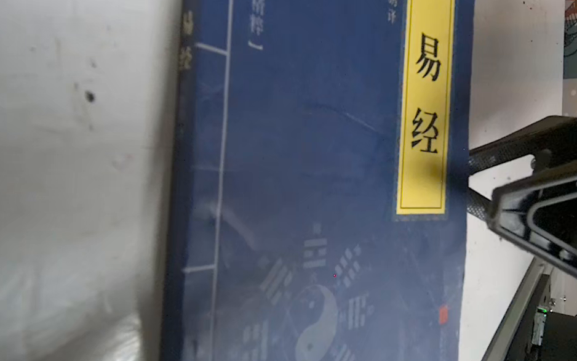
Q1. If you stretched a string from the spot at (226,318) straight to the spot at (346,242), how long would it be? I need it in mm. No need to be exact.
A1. 48

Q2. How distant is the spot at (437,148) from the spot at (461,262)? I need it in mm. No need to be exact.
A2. 55

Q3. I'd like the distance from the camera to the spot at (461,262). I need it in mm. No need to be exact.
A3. 188

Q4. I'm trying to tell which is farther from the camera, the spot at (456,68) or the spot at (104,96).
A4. spot at (456,68)

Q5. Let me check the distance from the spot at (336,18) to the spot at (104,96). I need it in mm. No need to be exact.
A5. 73

